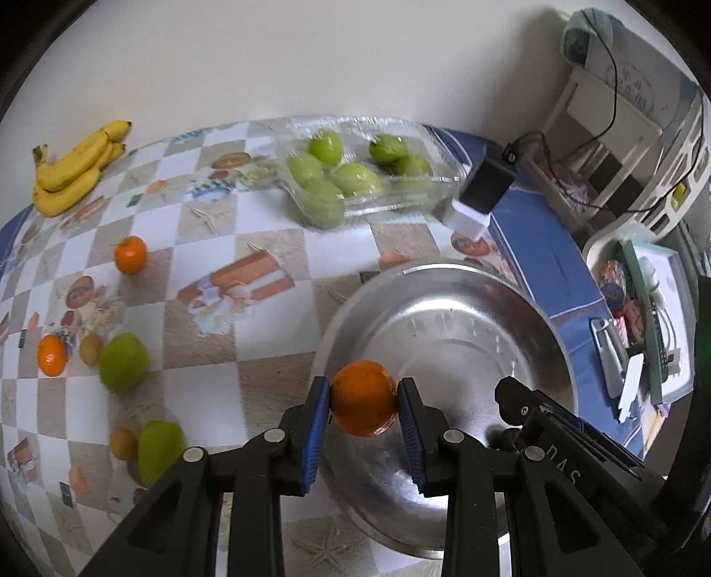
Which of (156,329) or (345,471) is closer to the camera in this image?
(345,471)

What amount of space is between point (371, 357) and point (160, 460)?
0.551 ft

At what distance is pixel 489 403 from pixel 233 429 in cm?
20.3

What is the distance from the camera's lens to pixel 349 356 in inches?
7.50

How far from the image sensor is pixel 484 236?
29.1cm

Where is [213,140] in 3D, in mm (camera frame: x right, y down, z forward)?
(-208, -245, 291)

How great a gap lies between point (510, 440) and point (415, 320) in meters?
0.129

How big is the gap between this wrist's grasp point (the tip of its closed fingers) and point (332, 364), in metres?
0.045

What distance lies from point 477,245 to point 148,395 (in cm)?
35.0

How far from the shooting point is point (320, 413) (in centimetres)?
9.2

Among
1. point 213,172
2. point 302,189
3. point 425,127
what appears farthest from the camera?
point 425,127

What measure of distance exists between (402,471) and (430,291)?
14.5 centimetres

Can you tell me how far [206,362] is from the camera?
180 millimetres

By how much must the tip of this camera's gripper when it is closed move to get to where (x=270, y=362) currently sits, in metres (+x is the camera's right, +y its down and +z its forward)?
(-0.065, 0.002, 0.059)

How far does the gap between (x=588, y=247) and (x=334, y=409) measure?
1.557 ft

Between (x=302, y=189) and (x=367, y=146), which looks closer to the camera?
(x=302, y=189)

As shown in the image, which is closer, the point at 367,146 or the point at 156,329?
the point at 156,329

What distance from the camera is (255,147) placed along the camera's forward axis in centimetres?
29.3

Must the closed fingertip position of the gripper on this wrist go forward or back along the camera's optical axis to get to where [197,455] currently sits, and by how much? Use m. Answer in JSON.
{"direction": "back", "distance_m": 0.069}

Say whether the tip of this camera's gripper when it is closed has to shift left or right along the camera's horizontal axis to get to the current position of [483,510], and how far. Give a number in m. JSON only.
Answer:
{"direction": "right", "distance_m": 0.028}

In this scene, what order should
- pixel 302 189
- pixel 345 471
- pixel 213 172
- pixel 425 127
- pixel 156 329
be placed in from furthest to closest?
pixel 425 127 > pixel 213 172 > pixel 302 189 > pixel 156 329 > pixel 345 471

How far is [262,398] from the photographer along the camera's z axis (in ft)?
0.583

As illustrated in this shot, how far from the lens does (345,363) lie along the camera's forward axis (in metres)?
0.187

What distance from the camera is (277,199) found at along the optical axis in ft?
0.845

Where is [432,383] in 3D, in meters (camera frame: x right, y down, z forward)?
(0.056, 0.056, 0.204)

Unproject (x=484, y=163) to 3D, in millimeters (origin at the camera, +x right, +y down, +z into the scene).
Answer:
(117, -141, 212)

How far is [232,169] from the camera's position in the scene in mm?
269
